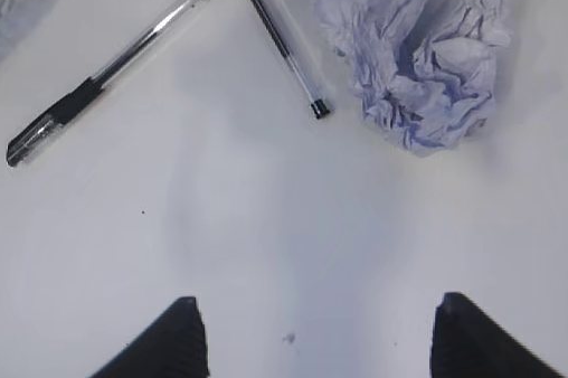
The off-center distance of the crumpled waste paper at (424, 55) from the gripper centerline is 5.5cm to the right.
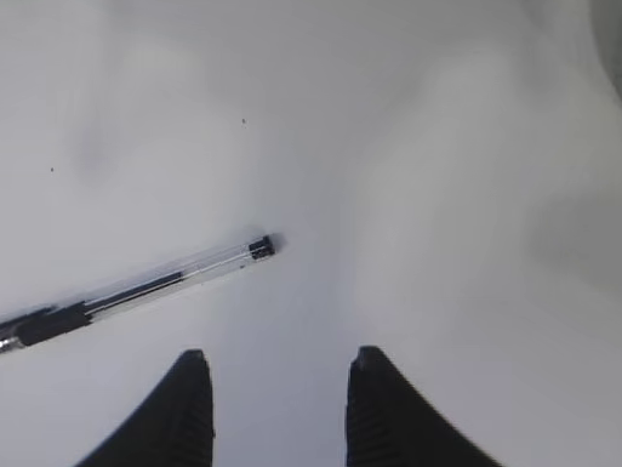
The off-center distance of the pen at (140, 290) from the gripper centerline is 5.4cm to the left.
